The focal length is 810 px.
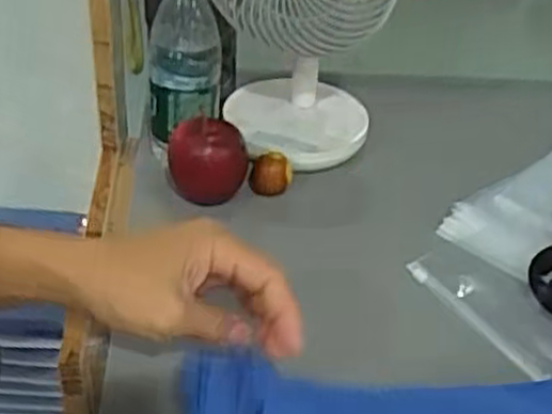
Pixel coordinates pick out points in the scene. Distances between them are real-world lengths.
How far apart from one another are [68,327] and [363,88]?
455 millimetres

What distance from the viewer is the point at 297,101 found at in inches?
30.48

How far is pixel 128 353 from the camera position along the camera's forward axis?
55.5 cm

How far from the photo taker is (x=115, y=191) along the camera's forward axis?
74.2 centimetres

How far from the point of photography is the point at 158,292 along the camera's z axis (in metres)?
0.426

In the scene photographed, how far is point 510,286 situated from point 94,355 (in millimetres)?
320

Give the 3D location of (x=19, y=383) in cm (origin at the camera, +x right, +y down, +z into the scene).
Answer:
(-22.7, 15.7, 71.0)

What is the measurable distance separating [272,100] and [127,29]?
14.6 centimetres

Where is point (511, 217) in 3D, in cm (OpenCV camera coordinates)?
(19.6, 0.9, 67.9)

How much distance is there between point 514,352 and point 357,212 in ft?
0.640

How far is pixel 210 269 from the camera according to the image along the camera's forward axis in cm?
46.0

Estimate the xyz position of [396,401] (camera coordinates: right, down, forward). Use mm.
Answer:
(74, 120, 491)

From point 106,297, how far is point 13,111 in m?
0.389

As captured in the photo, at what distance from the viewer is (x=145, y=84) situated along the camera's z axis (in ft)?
2.514

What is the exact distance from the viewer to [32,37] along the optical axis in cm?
72.5

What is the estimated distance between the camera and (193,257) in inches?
17.91

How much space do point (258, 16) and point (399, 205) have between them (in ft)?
0.677

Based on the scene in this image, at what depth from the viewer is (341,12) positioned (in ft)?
2.143

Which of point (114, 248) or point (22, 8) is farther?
point (22, 8)
